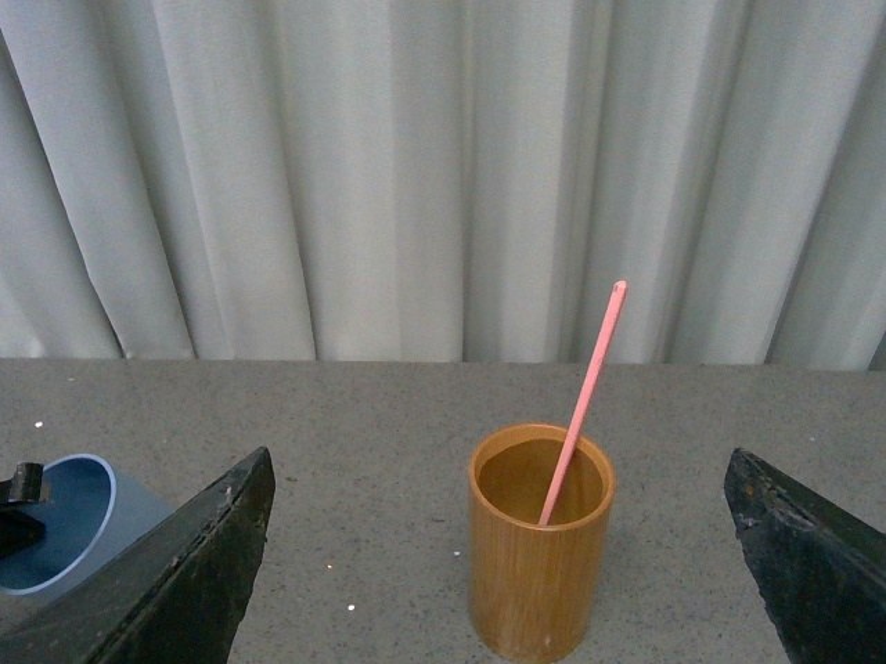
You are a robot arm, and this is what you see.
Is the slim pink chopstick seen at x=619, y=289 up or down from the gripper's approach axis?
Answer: down
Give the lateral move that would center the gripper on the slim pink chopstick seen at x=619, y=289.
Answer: 7.9 centimetres right
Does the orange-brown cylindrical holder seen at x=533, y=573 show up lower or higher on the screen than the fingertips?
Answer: lower
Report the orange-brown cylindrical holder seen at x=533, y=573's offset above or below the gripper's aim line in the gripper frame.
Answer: 18.4 centimetres down
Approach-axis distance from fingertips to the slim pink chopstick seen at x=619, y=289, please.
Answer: 17.5 centimetres
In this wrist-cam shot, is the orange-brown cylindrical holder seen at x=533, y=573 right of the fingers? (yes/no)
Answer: yes
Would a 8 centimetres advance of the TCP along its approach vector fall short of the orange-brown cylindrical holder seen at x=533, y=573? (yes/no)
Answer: yes
